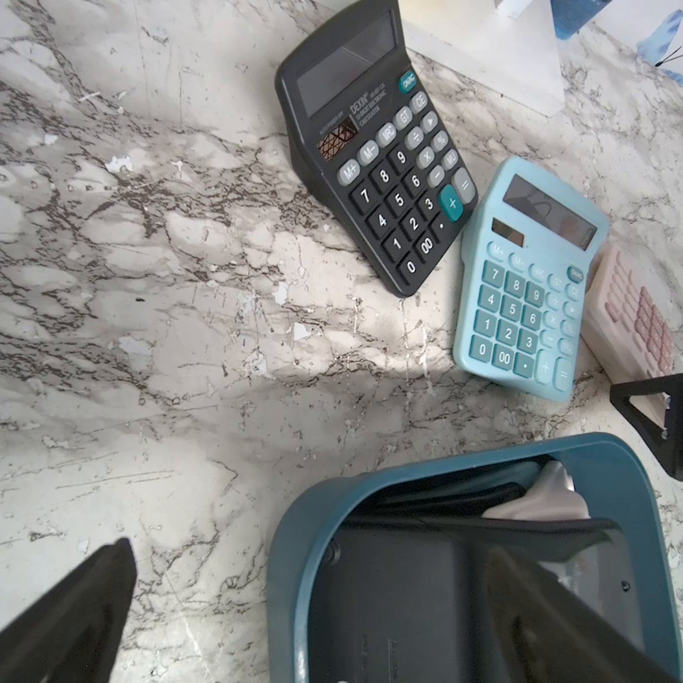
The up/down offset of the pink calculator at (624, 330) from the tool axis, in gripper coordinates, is 4cm down.
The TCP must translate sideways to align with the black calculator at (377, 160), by 4cm right.
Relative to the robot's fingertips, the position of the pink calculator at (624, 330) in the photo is higher.
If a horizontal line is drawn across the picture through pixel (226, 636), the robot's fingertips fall above it.
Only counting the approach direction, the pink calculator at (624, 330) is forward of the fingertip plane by 23cm.
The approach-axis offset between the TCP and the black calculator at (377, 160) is 20cm.
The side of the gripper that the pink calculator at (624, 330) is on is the right.
